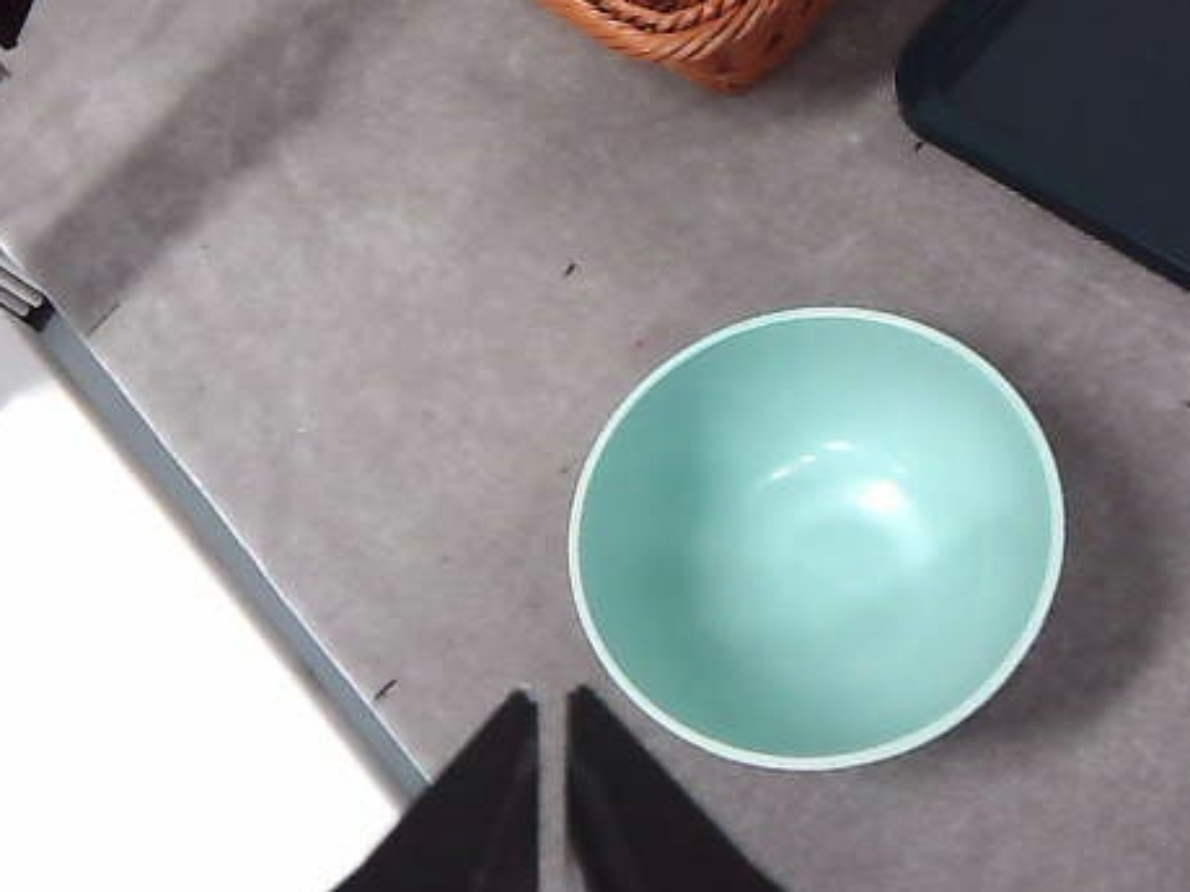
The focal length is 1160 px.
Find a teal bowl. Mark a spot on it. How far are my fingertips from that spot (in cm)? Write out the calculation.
Where the fingertips would meet: pixel (555, 729), depth ≈ 12.3 cm
Teal bowl: pixel (821, 515), depth ≈ 34.0 cm
Forward = object depth - fingertip depth = 34.0 - 12.3 = 21.7 cm
Right of the fingertips ≈ 7.9 cm
Down from the fingertips ≈ -1.0 cm
Distance = sqrt(forward^2 + right^2 + down^2) = sqrt(21.7^2 + 7.9^2 + (-1.0)^2) = 23.1 cm
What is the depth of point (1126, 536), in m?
0.310
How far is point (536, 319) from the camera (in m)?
0.408
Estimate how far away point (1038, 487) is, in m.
0.266
